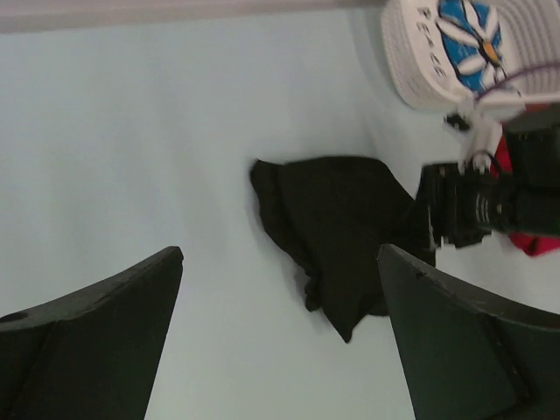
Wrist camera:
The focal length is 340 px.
> Say whether point (360, 122) sits closer to the lens than point (123, 226) does. (Y/N)
N
> For this image, determine the depth of point (94, 76). Roughly is fine. Write numbers in words.
Four hundred ten millimetres
> Does point (290, 122) or point (548, 229) sit farther from the camera?
Point (290, 122)
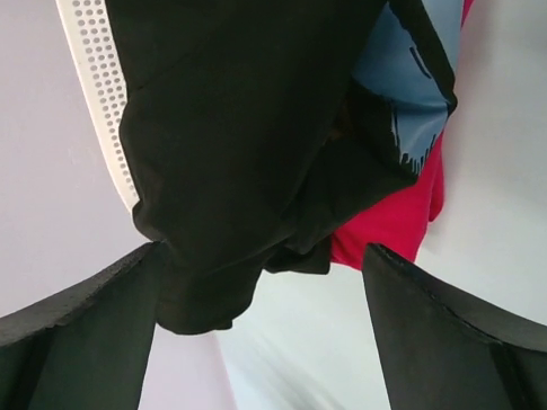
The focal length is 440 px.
> Say whether point (35, 226) sits closer to the lens than point (469, 403) does. (Y/N)
N
> For this image, determine the depth of point (253, 145). Roughly is fine. Write numbers in words.
One hundred eighty-nine millimetres
> Does point (38, 264) or point (534, 158) sit farther from the camera?
Point (38, 264)
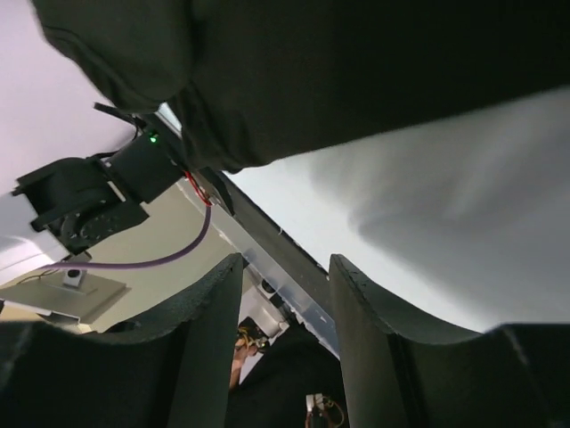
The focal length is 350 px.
> Say whether point (71, 352) sits closer to the lens than point (13, 55) does. (Y/N)
Y
> For this image, determine the depth of point (352, 371). Roughly is fine. Write numbers in words.
One hundred millimetres
> Does point (403, 230) or point (54, 119) sit farther from the camera?
Point (54, 119)
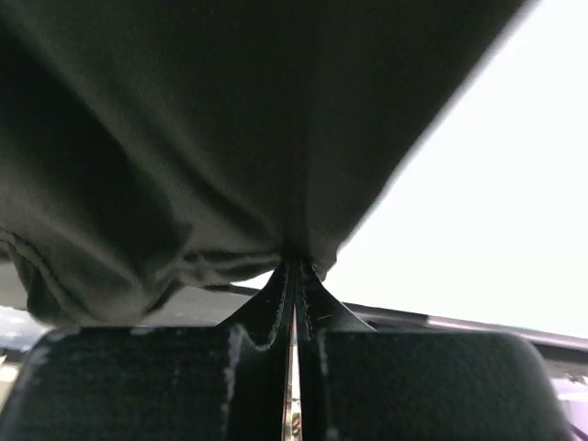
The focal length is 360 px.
> Say whether point (299, 255) sits closer to the lens than point (32, 424) does. (Y/N)
N
> For this image, determine the depth of point (378, 320). Roughly is fine. Write numbers in words.
Two hundred twenty-six millimetres
> Does point (220, 416) or point (251, 324) sit farther from the camera?
Point (251, 324)
